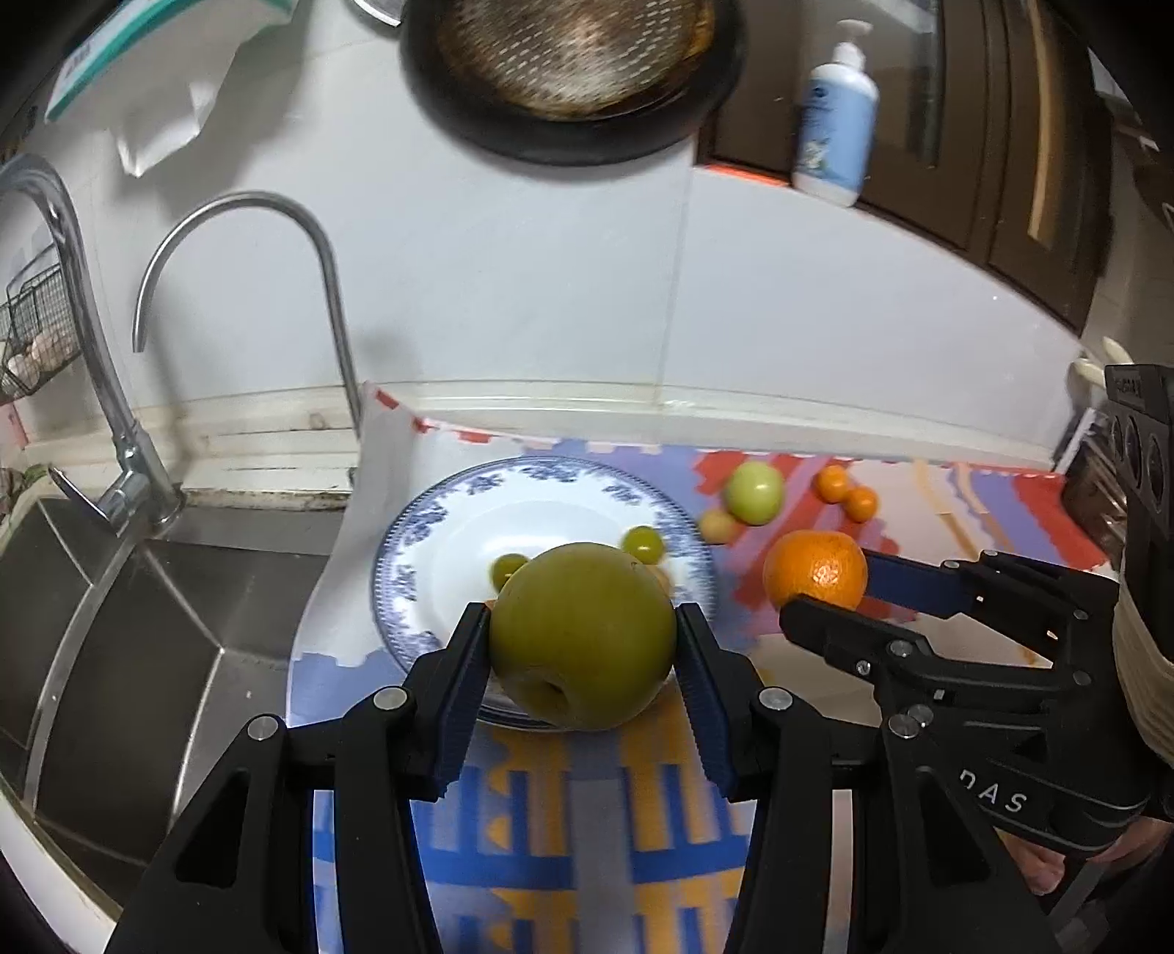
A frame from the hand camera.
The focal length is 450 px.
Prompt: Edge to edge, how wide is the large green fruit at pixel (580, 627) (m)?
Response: Approx. 0.045 m

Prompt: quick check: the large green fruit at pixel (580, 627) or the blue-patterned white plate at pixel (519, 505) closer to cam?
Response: The large green fruit

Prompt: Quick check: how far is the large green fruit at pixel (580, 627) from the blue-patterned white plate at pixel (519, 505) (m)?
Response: Approx. 0.240 m

